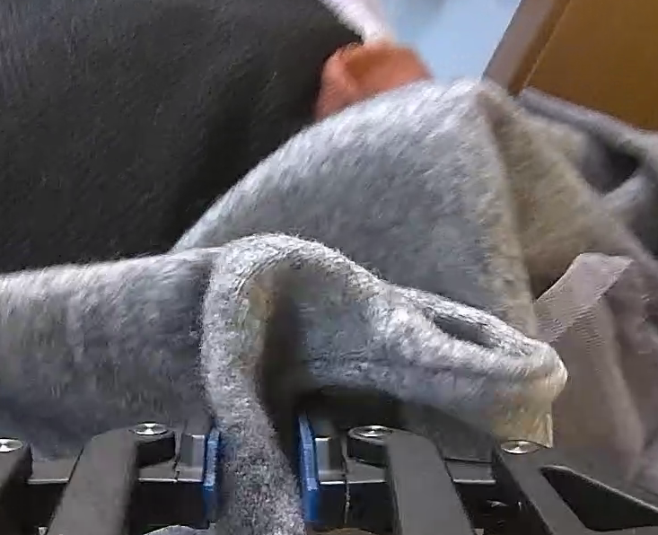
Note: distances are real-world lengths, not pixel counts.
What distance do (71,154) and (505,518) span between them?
15.4 centimetres

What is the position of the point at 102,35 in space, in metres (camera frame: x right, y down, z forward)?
(-0.075, -0.077, 0.205)

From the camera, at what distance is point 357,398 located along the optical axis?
123mm

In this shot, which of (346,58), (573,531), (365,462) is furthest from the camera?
(346,58)

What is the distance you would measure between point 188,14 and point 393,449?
7.07 inches

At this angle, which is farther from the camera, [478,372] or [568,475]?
[478,372]

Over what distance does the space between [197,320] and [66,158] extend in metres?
0.093

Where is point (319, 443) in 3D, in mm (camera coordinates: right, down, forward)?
(-1, 29, 107)

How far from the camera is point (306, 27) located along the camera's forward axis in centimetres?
24.6

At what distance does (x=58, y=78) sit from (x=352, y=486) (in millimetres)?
157

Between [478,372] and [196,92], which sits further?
[196,92]

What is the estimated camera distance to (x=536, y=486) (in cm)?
8.4

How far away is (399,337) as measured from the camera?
0.117m

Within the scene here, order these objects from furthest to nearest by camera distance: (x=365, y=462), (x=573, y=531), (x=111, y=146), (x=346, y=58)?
(x=346, y=58) > (x=111, y=146) > (x=365, y=462) > (x=573, y=531)

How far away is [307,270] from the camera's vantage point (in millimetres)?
117

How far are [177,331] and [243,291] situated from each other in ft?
0.049

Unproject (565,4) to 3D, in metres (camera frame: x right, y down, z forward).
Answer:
(0.193, -0.206, 0.484)

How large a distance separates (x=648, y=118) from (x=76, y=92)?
1.710 ft

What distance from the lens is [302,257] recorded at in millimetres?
116

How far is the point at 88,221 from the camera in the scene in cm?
17.8

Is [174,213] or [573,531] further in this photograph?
[174,213]

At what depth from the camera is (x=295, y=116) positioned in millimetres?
232

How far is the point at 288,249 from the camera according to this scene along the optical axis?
11.6 centimetres
